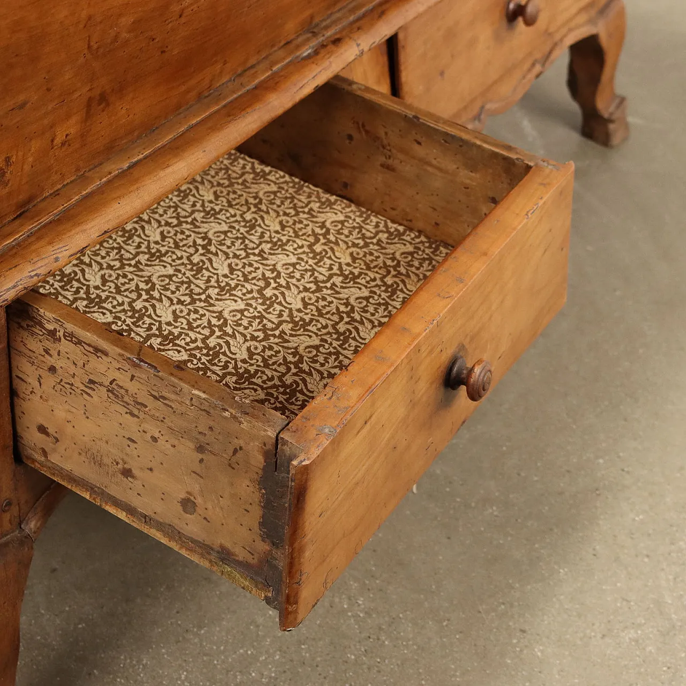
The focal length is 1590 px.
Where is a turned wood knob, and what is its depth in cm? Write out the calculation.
Location: (470, 377)
Edges: (448, 369), (490, 384)
Apparent size = √((490 - 448)² + (384 - 369)²) = 45 px
Physical size ≈ 3.8 cm
Depth = focal length × physical size / apparent size = 1590 × 3.8 / 45 = 134.3 cm
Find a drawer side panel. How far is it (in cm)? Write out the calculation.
Location: (142, 438)
Edges: (8, 312), (269, 543)
Apparent size = √((269 - 8)² + (543 - 312)²) = 349 px
Physical size ≈ 27.8 cm
Depth = focal length × physical size / apparent size = 1590 × 27.8 / 349 = 126.7 cm
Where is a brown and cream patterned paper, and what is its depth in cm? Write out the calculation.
Location: (250, 279)
Edges: (44, 283), (421, 279)
Apparent size = √((421 - 44)² + (283 - 279)²) = 377 px
Physical size ≈ 35.9 cm
Depth = focal length × physical size / apparent size = 1590 × 35.9 / 377 = 151.4 cm
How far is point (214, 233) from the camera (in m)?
1.572
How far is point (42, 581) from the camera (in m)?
1.698
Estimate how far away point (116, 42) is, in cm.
124.4
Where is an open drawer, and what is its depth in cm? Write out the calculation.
Location: (300, 408)
Edges: (69, 486), (546, 161)
Apparent size = √((546 - 69)² + (486 - 161)²) = 577 px
Physical size ≈ 49.6 cm
Depth = focal length × physical size / apparent size = 1590 × 49.6 / 577 = 136.7 cm
